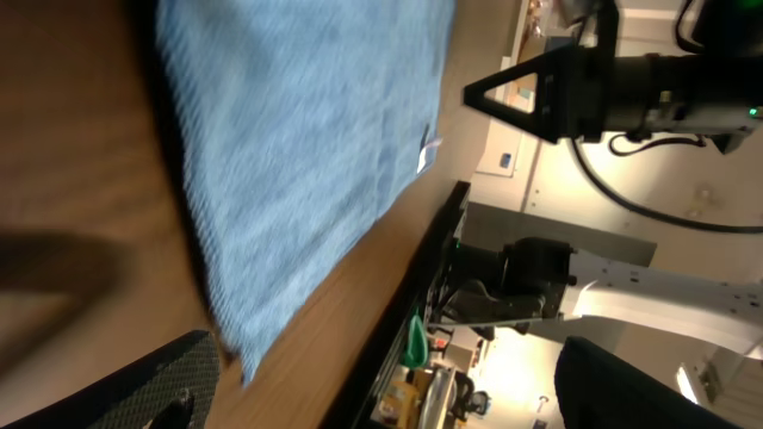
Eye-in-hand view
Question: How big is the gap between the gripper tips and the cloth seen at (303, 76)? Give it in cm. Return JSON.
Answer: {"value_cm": 10.5}

